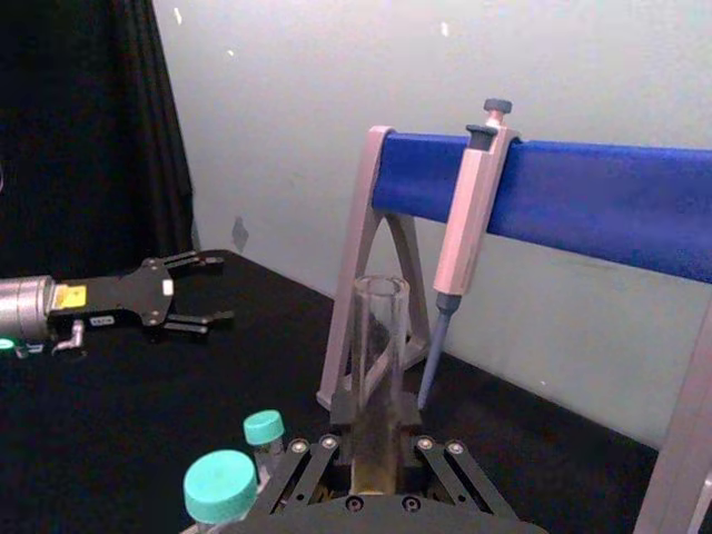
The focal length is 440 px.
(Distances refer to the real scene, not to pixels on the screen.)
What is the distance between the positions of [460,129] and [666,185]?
24.5cm

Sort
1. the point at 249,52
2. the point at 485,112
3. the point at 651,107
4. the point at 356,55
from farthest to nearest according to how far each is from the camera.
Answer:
the point at 249,52
the point at 356,55
the point at 485,112
the point at 651,107

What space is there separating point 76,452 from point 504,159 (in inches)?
17.30

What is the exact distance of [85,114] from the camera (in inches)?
34.25

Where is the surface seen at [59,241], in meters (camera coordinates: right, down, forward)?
(-0.601, -0.052, 0.888)

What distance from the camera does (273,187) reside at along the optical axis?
0.747 meters

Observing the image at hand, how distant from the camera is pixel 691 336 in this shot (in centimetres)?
34.8

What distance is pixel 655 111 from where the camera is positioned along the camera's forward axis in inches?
12.87

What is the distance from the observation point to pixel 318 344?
56.4 cm

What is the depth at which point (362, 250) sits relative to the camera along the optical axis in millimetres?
408

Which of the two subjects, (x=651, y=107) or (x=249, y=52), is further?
(x=249, y=52)

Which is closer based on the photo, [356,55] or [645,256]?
[645,256]

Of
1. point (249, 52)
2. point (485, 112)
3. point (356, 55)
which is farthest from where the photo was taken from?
point (249, 52)

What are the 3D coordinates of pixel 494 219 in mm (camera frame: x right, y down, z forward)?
(100, -34, 311)

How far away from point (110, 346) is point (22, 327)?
0.222 m

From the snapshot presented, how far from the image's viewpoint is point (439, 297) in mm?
316

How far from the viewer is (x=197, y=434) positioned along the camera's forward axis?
16.24 inches

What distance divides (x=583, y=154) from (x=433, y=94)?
0.233m

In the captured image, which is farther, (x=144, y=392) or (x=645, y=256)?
(x=144, y=392)

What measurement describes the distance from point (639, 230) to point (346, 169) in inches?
16.06

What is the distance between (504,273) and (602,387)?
0.141m

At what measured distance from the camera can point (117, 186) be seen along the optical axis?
3.082 ft

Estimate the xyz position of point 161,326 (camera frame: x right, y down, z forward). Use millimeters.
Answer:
(-167, 52, 380)
